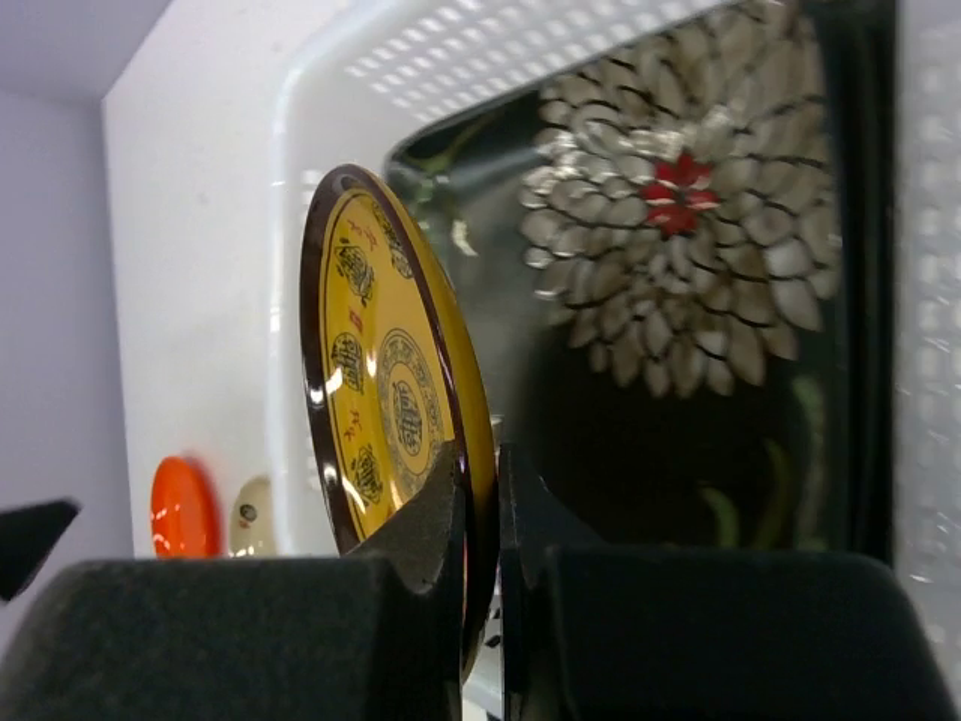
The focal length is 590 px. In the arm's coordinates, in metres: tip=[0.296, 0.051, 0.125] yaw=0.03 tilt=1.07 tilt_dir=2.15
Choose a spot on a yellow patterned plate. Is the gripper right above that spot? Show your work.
Yellow patterned plate: at (395, 389)
Spot straight below the gripper: (650, 428)
Offset right in the picture ≈ -0.053 m
Offset up in the picture ≈ 0.016 m
Picture right, in the arm's axes = (cos(yaw), sin(yaw)) = (cos(0.03), sin(0.03)) = (1.000, 0.030)
Picture up, in the arm's axes = (-sin(yaw), cos(yaw)) = (-0.030, 1.000)
Move = offset right · picture right + offset up · picture up = -0.053 · (1.000, 0.030) + 0.016 · (-0.030, 1.000) = (-0.053, 0.014) m
Target = tip + move = (0.296, 0.051) + (-0.053, 0.014) = (0.243, 0.065) m
Length of the move = √((-0.053)² + 0.014²) = 0.055 m
Lined up (within 0.02 m)? 0.055 ≥ 0.02, so no
